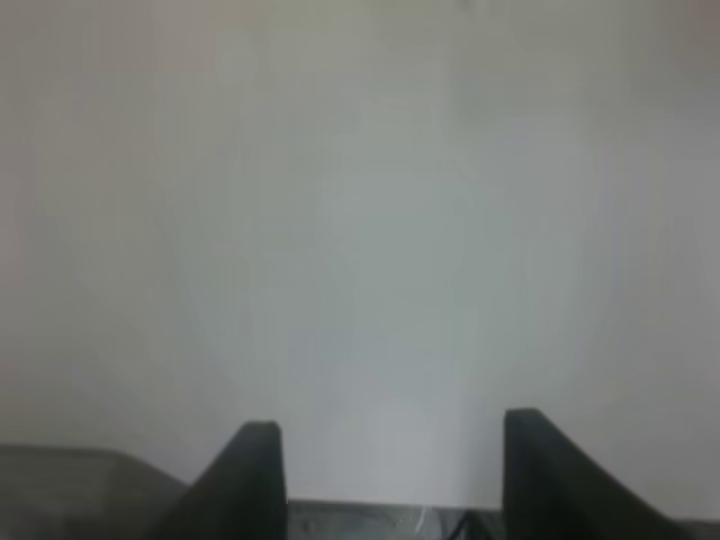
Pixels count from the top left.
<question>At what distance from the camera does the spot at (531, 140) appear?</question>
<answer>9.1 inches</answer>
<question>I'd like the distance from the camera to the spot at (428, 201).</question>
<answer>9.7 inches</answer>
<question>Let me know the depth of the spot at (334, 456).</question>
<answer>11.7 inches</answer>
<question>the depth at the spot at (52, 51)?</question>
<answer>10.2 inches</answer>
